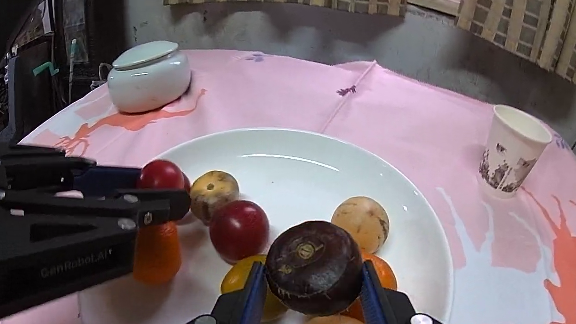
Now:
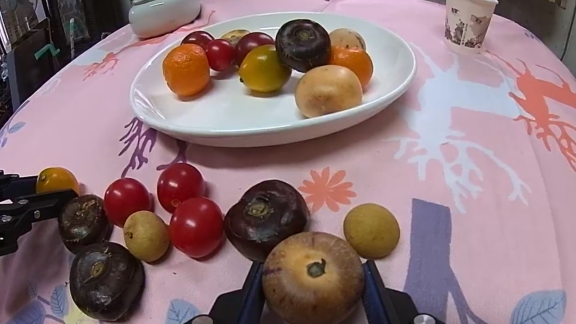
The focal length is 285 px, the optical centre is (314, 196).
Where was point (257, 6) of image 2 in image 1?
[256, 91]
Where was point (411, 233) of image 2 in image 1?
out of view
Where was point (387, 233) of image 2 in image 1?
out of view
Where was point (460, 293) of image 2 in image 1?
out of view
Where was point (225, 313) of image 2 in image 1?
on the gripper
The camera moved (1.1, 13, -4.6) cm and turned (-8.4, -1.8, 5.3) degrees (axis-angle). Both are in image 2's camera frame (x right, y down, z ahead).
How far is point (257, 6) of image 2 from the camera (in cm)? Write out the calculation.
Same point in image 1: (256, 91)
Lens distortion: too large to triangulate
Depth ≈ 40.1 cm
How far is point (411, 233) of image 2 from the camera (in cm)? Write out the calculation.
Same point in image 1: out of view, so can't triangulate
Depth ≈ 14.3 cm
